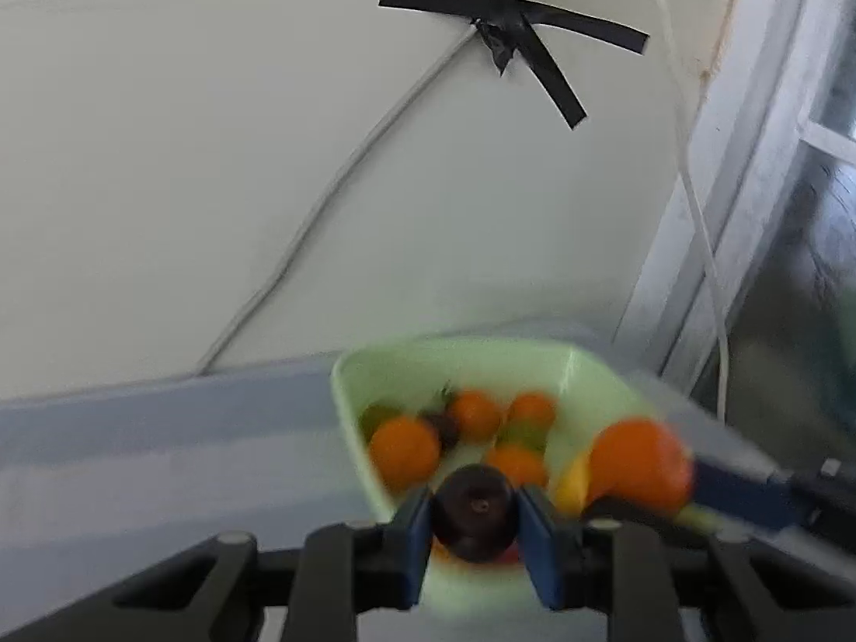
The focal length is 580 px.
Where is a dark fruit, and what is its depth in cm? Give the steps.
Position in the image: (474, 518)
Edges: (474, 465), (474, 562)
Size in pixels = 562 - 465 = 97 px
Physical size ~ 2.5 cm
Depth = focal length * physical size / size in pixels = 580 * 2.5 / 97 = 14.9 cm
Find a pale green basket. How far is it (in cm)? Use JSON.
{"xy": [405, 374], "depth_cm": 33.0}
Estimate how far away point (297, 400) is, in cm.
35.0
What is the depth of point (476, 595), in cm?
21.7
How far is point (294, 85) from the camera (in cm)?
28.9
